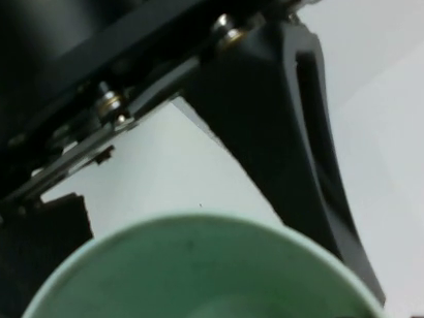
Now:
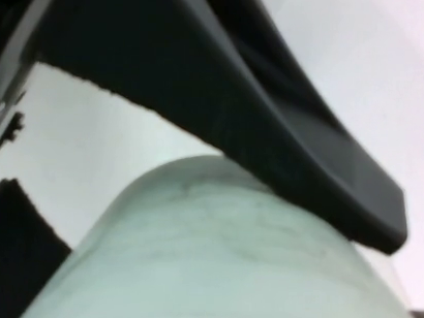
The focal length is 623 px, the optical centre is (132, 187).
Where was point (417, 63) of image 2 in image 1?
[416, 218]
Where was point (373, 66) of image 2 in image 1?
[377, 208]
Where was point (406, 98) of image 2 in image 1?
[398, 246]
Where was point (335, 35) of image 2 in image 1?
[350, 171]
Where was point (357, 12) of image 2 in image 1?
[375, 157]
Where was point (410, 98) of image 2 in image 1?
[401, 247]
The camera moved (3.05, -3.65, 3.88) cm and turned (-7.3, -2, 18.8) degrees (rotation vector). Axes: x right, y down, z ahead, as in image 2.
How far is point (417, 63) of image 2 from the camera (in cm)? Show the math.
Same point in image 1: (416, 218)
Lens distortion: small
With the camera's turn undone = (416, 218) rotated by (7.3, 2, -18.8) degrees = (427, 40)
Parallax in y = 40 - 63 = -23 px
Pixels from centre = 40 - 187 = -147 px
Depth = (focal length * move down - pixels from centre * move ahead) / parallax = (623 * (-3.65) - (-147) * 3.88) / (-23) = (-2273.95 - (-570.36)) / (-23) = -1703.59 / (-23) = 74.1 cm
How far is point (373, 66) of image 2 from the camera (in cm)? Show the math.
Same point in image 1: (377, 208)
Lens distortion: small
With the camera's turn undone = (377, 208) rotated by (7.3, 2, -18.8) degrees = (386, 44)
Parallax in y = 44 - 66 = -22 px
Pixels from centre = 44 - 187 = -143 px
Depth = (focal length * move down - pixels from centre * move ahead) / parallax = (623 * (-3.65) - (-143) * 3.88) / (-22) = (-2273.95 - (-554.84)) / (-22) = -1719.11 / (-22) = 78.1 cm
